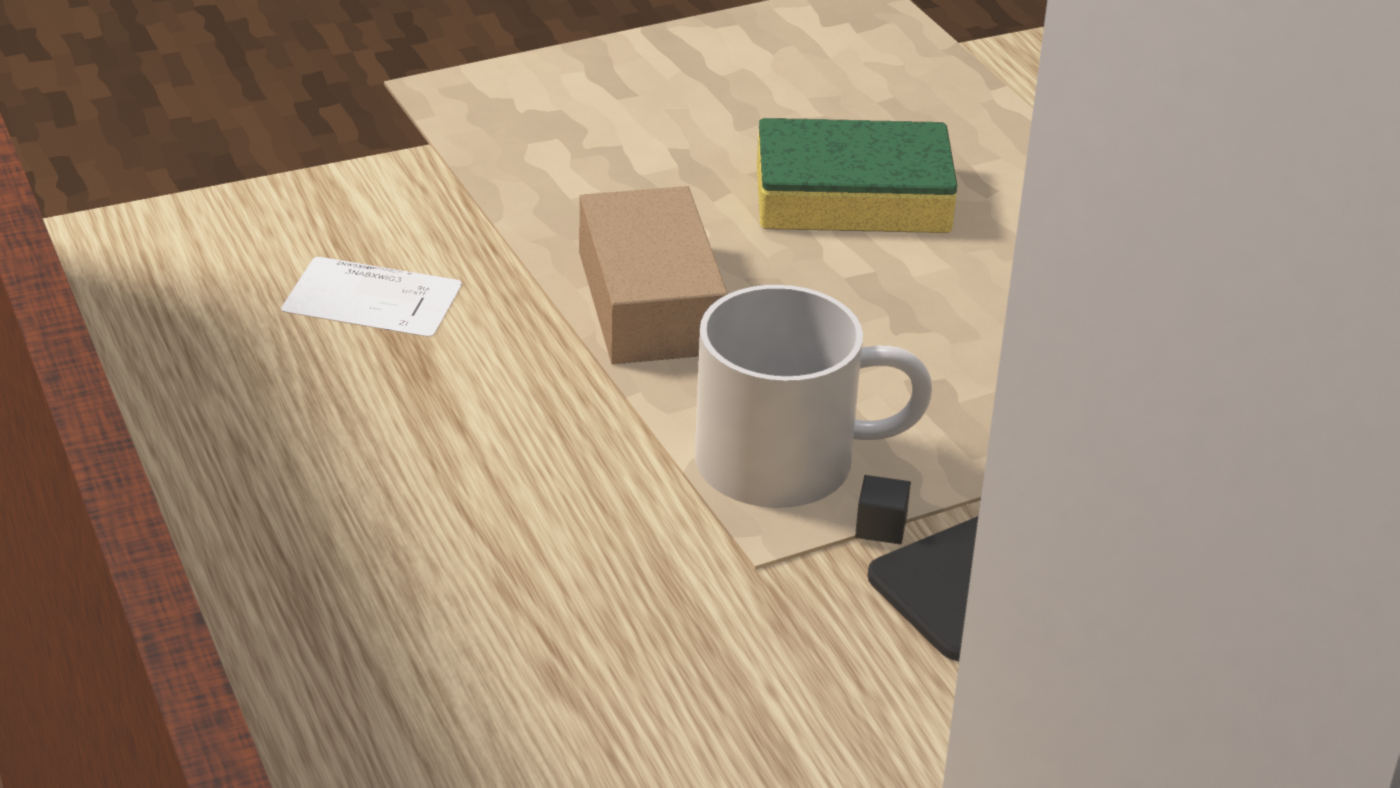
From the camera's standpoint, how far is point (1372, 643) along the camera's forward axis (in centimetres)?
67.8

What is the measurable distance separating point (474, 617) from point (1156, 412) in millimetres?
464

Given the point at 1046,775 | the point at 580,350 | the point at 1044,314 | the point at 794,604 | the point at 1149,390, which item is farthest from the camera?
the point at 580,350

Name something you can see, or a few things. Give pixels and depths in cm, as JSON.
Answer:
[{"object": "card", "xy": [372, 296], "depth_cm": 134.6}, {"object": "box", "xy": [648, 271], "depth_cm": 130.1}]

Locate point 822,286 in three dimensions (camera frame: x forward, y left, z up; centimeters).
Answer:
(136.5, -6.7, 5.9)

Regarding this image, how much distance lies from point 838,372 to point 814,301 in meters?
0.06

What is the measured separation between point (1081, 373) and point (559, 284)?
590 mm

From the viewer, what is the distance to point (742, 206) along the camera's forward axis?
1.43m

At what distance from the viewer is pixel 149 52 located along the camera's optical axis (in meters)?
2.81

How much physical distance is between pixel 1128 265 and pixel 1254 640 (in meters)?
0.12

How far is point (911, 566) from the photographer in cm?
117.3

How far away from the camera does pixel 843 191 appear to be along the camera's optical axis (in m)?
1.39

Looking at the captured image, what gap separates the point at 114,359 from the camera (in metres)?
1.29

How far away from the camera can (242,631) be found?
1133 millimetres

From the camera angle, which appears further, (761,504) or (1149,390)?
(761,504)

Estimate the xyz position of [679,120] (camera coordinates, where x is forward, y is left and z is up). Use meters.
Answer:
(1.500, 0.012, 0.165)

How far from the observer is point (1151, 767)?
816 mm

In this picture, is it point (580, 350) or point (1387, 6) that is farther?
point (580, 350)
